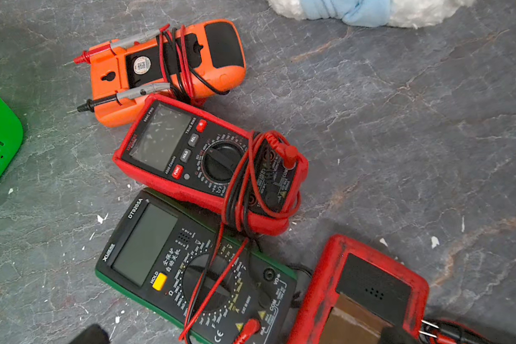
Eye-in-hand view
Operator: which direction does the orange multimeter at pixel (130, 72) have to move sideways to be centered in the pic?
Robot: Right
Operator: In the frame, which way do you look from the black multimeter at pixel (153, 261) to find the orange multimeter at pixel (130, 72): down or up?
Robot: Up
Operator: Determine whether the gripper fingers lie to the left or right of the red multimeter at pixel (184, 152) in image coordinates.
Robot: Right
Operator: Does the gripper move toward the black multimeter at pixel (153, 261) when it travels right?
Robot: No
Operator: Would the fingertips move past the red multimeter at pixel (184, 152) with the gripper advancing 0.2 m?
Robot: Yes
